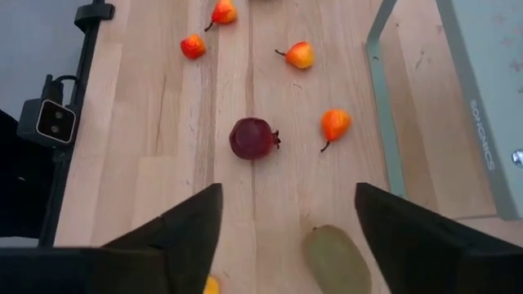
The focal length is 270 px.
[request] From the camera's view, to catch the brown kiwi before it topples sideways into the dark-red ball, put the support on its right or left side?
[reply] Left.
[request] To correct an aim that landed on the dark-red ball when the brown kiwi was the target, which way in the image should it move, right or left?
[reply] Right.
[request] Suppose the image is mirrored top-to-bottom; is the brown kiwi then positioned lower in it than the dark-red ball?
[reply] No.
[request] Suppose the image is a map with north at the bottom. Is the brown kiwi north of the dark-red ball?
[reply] Yes.
